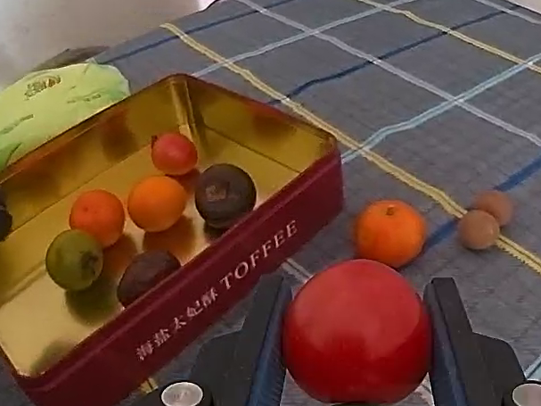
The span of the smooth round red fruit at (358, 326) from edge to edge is 3.0 centimeters.
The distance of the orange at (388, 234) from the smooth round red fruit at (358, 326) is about 20.5 centimeters.
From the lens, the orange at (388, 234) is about 30.6 centimeters away.
